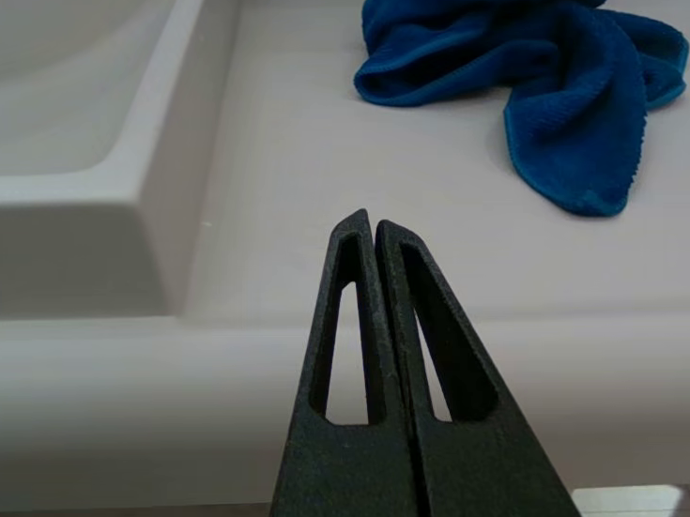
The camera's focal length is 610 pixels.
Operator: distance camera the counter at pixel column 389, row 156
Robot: 0.312 metres
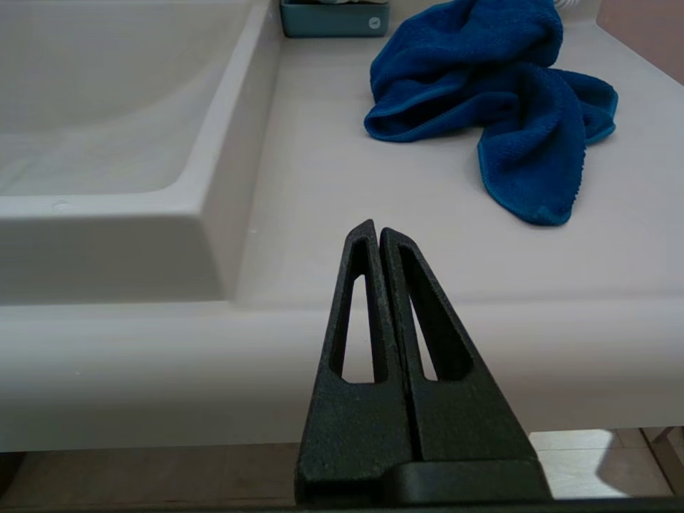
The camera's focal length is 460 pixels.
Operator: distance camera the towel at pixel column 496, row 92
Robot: 0.334 metres
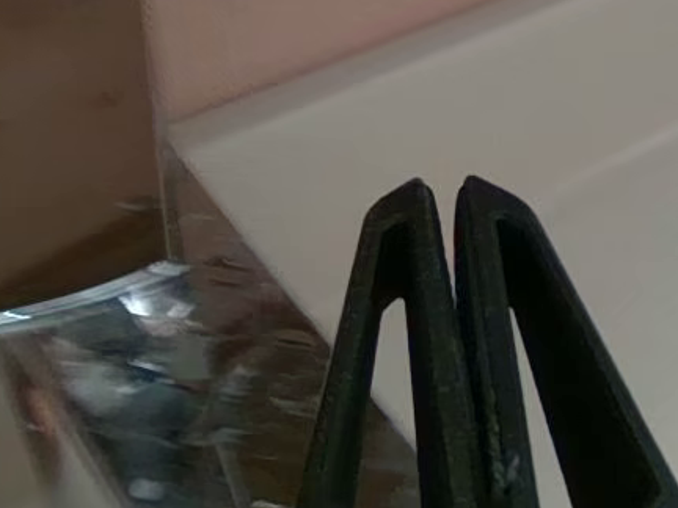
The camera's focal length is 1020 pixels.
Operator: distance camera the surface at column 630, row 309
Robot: 0.323 metres
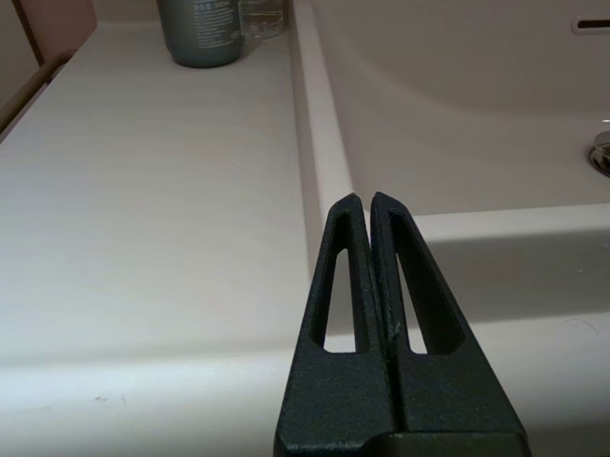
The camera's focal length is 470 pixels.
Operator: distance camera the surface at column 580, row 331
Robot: 0.207 metres
